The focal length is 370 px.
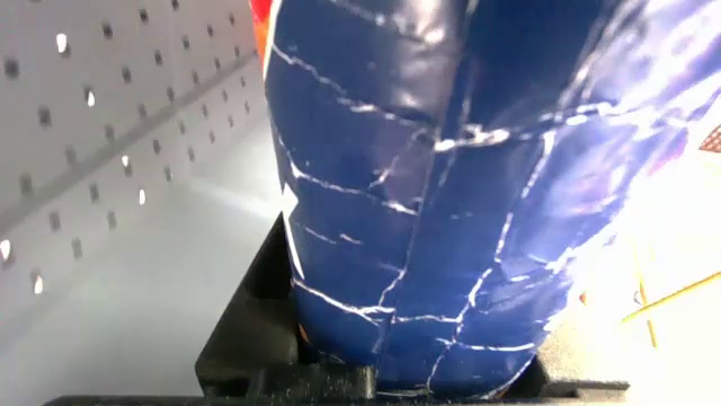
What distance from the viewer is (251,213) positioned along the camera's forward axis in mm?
259

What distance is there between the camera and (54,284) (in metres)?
0.200
